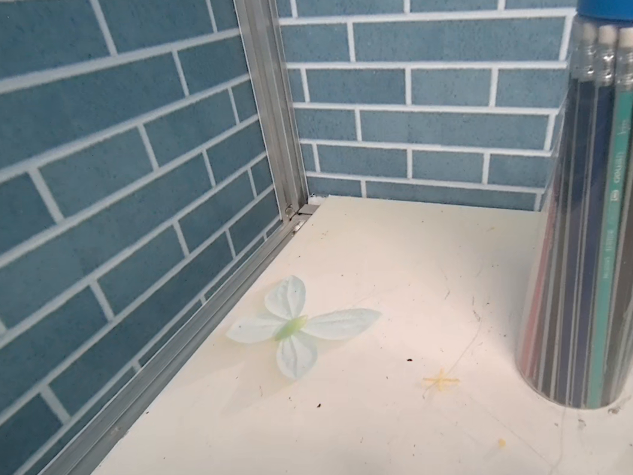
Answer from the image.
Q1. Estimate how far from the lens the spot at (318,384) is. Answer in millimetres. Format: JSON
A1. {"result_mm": 268}

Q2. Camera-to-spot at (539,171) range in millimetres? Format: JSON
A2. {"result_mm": 412}

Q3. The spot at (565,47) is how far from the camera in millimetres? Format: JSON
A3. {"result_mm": 353}

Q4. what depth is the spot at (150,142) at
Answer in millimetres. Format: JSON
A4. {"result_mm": 386}

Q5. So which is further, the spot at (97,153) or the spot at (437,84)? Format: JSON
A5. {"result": "spot at (437,84)"}

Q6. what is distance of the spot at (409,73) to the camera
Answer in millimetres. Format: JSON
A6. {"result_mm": 436}

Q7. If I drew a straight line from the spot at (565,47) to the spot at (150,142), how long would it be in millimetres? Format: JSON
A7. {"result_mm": 382}

